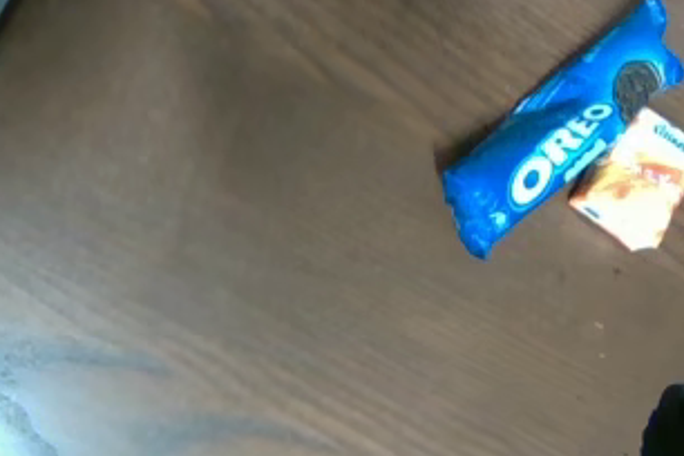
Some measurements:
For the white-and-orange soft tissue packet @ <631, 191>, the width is 5.0 cm.
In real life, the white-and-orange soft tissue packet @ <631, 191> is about 7.6 cm long.
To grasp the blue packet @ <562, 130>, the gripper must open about 5.4 cm.
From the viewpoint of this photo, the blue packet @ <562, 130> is 40.9 cm away.
